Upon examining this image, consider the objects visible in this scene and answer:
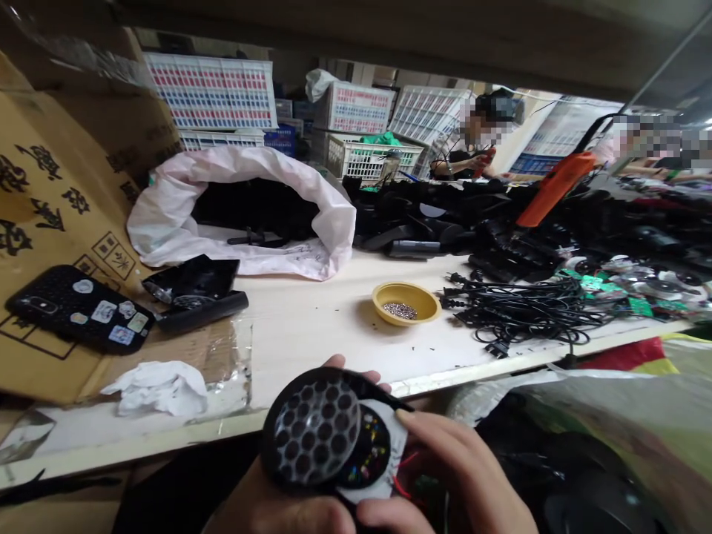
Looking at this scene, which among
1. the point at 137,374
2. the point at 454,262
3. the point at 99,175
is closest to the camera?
the point at 137,374

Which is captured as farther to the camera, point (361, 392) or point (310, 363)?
point (310, 363)

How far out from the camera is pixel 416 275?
53.4 cm

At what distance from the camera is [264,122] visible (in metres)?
1.47

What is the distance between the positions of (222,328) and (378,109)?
103.55 inches

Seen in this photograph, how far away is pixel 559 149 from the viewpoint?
212.3 cm

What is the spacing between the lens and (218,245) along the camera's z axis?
0.47m

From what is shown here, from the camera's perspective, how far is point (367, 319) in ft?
1.31

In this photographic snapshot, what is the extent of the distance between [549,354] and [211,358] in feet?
1.66

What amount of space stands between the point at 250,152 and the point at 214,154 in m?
0.05

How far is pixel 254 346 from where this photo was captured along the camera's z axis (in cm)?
31.9

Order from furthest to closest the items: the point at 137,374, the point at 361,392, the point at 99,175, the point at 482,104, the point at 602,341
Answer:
the point at 482,104
the point at 602,341
the point at 99,175
the point at 137,374
the point at 361,392

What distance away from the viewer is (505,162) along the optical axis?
2.32 metres

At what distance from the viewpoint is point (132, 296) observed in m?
0.33

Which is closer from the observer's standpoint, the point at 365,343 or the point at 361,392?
the point at 361,392

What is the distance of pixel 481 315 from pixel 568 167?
32.6 cm

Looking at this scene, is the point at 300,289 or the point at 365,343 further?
the point at 300,289

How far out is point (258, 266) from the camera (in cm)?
44.2

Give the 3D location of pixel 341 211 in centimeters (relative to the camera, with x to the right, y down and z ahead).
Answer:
(-2.7, -13.4, 42.1)

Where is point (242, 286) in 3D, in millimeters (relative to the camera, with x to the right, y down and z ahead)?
(-212, 48, 418)

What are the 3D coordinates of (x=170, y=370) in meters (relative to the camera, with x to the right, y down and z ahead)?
(-0.214, 0.158, 0.251)

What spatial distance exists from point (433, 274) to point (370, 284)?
0.17 m

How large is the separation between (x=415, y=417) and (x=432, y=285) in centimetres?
37.5
